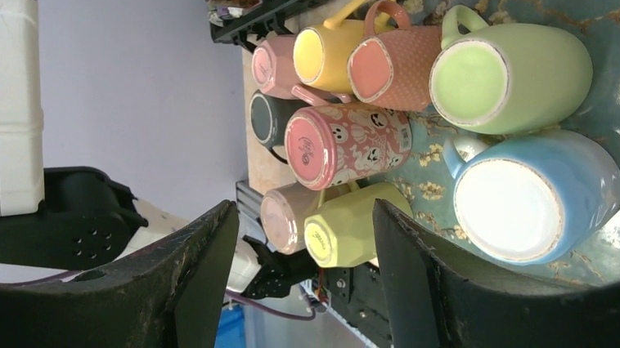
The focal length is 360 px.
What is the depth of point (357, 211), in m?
0.387
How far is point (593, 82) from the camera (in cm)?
25.7
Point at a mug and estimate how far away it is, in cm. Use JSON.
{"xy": [512, 70], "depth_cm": 20.7}
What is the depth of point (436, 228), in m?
0.391
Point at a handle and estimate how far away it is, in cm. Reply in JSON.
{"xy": [465, 17], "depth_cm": 29.5}
